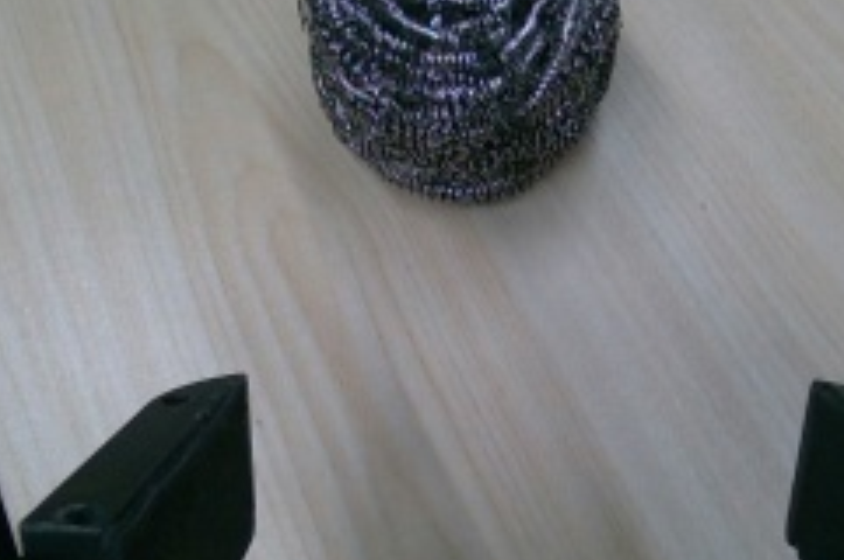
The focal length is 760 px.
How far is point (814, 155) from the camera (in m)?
0.160
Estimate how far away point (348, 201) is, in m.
0.162
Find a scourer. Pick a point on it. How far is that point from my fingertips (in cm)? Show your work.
Where the fingertips would meet: at (507, 407), depth ≈ 11.2 cm
Scourer: at (460, 57), depth ≈ 12.6 cm
Forward = object depth − fingertip depth = 12.6 − 11.2 = 1.4 cm
Right of the fingertips ≈ -0.7 cm
Down from the fingertips ≈ -5.7 cm
Straight-line distance = √(forward² + right² + down²) = √(1.4² + (-0.7)² + (-5.7)²) = 5.9 cm
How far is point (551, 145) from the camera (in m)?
0.147
